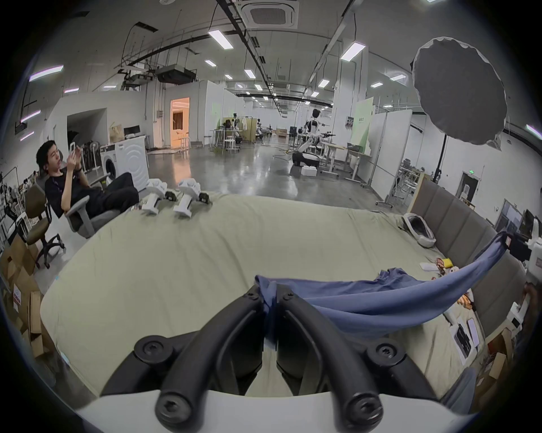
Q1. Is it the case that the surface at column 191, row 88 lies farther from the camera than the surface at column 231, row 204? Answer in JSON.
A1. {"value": true}

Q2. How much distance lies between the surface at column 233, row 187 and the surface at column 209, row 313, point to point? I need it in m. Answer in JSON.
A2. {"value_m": 2.21}

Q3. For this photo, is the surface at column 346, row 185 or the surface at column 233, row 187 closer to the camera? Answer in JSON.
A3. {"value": "surface at column 233, row 187"}

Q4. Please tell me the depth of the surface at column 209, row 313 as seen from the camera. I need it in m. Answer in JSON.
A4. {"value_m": 0.35}

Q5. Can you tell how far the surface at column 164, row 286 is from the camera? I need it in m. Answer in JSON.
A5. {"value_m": 0.39}

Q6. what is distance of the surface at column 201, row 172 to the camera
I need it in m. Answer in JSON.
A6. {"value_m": 3.07}

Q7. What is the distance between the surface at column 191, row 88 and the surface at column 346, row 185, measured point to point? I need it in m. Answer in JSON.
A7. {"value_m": 7.04}

